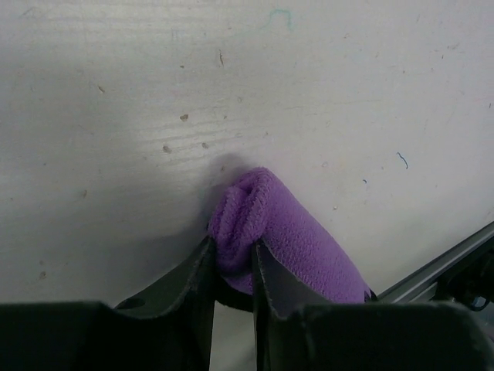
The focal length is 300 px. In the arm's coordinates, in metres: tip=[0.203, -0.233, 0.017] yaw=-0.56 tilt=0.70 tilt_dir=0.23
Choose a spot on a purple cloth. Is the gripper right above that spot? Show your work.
Purple cloth: at (258, 208)
Spot straight below the gripper: (223, 227)
Gap right in the picture ≈ 0.005 m
Gap up in the picture ≈ 0.021 m
Picture right, in the arm's axes = (cos(yaw), sin(yaw)) = (cos(-0.56), sin(-0.56)) = (0.847, -0.531)
Picture up, in the arm's axes = (-sin(yaw), cos(yaw)) = (0.531, 0.847)
Move = gap right · picture right + gap up · picture up = 0.005 · (0.847, -0.531) + 0.021 · (0.531, 0.847) = (0.015, 0.015) m
Goal = tip + move = (0.203, -0.233) + (0.015, 0.015) = (0.218, -0.218) m
Distance to move = √(0.015² + 0.015²) = 0.021 m
Lined up (within 0.02 m)? 0.021 ≥ 0.02, so no
